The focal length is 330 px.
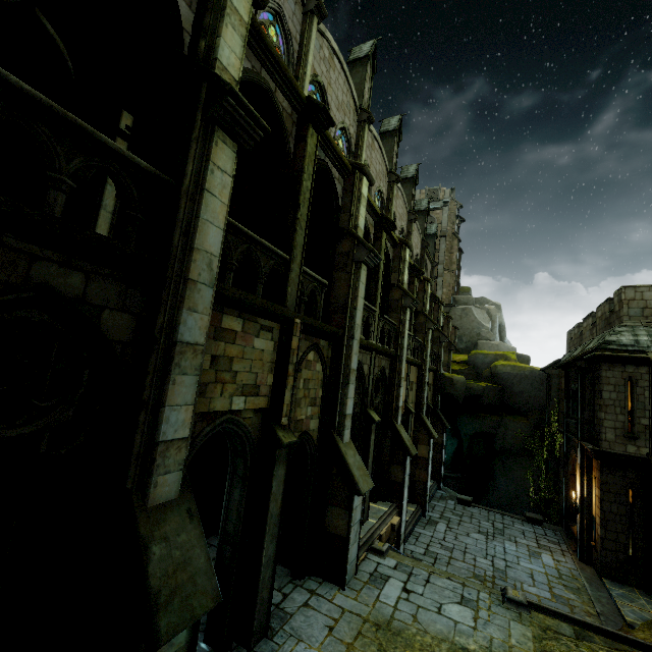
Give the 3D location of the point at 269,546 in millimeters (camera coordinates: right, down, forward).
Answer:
(-1164, 4540, 6711)

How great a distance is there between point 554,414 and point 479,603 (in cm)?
1865

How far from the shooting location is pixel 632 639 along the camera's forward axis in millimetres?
7633

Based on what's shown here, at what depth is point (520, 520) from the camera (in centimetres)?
1995

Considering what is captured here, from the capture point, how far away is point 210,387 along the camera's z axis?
5.59 m

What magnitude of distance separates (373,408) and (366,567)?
5.39m

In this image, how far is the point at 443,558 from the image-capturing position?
14.5 metres

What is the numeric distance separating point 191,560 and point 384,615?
6025mm

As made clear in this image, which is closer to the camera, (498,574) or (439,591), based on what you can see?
(439,591)

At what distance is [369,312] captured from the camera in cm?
1211

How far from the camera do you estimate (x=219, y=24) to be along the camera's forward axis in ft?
17.3

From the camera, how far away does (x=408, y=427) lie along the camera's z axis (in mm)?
17250

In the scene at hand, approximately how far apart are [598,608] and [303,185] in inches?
710

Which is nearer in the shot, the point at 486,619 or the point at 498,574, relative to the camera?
the point at 486,619

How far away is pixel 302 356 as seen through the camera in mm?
8188

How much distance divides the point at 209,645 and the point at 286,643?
151 centimetres

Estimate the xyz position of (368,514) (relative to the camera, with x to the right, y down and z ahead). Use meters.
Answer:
(1.56, 6.96, 12.01)

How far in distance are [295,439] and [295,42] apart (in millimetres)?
14798

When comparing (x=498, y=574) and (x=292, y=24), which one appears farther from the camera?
(x=498, y=574)

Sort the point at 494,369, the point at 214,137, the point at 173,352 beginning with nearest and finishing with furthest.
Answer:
the point at 173,352, the point at 214,137, the point at 494,369

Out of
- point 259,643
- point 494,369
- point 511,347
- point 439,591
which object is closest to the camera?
point 259,643

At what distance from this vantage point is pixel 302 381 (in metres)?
8.31

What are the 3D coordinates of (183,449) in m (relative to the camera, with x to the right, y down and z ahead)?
(-2.00, 1.74, 4.59)
